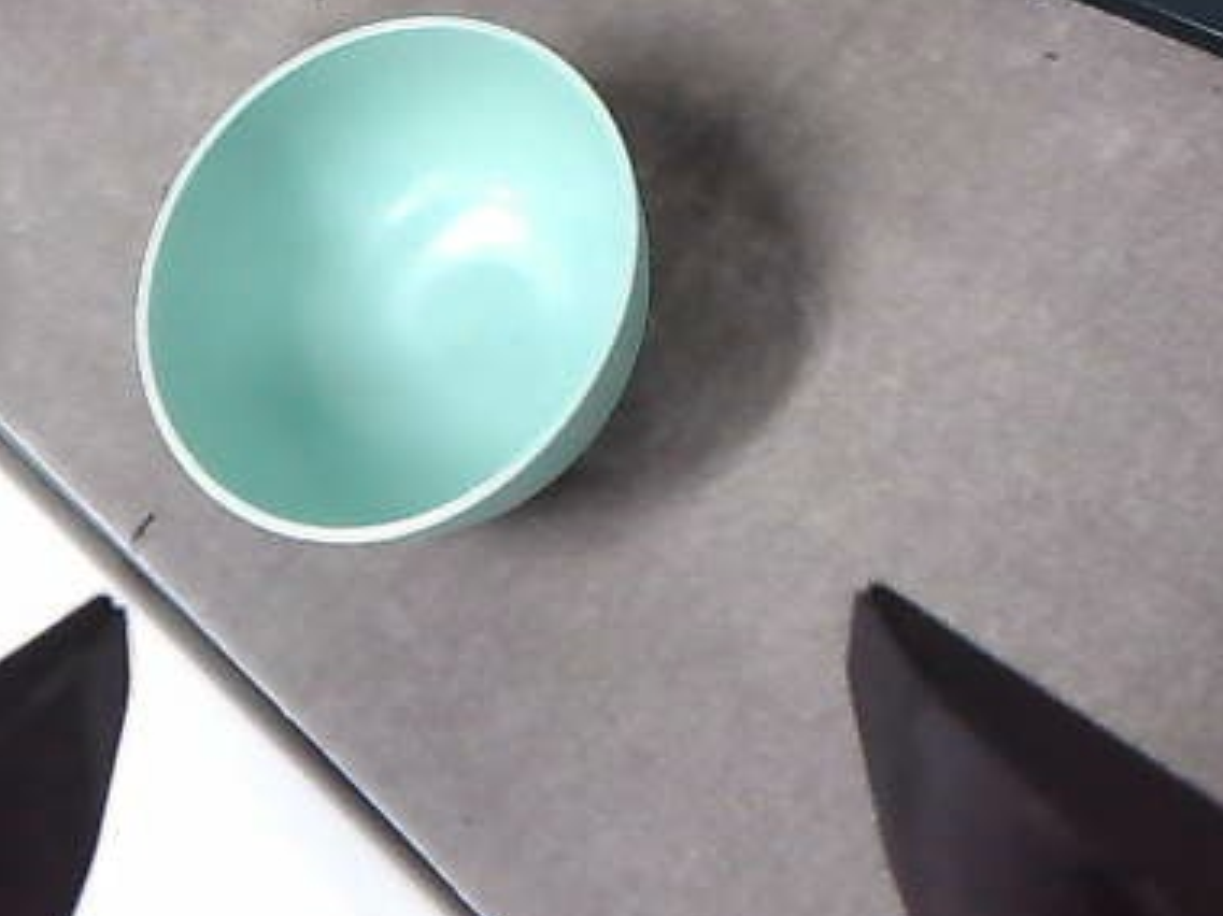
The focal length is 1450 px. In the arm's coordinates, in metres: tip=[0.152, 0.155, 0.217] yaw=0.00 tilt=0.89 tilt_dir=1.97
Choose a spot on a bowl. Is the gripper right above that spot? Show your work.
Bowl: pixel (398, 278)
Going straight down, the gripper lands at: (907, 824)
Gap right in the image ≈ -0.107 m
Gap up in the image ≈ 0.130 m
Image right, in the arm's axes = (cos(yaw), sin(yaw)) = (cos(0.00), sin(0.00)) = (1.000, 0.000)
Image up, in the arm's axes = (-sin(yaw), cos(yaw)) = (0.000, 1.000)
Move = gap right × image right + gap up × image up = -0.107 × (1.000, 0.000) + 0.130 × (0.000, 1.000) = (-0.107, 0.130) m
Goal = tip + move = (0.152, 0.155) + (-0.107, 0.130) = (0.045, 0.285) m
Length of the move = √((-0.107)² + 0.130²) = 0.168 m
Lined up (within 0.02 m)? 0.168 ≥ 0.02, so no
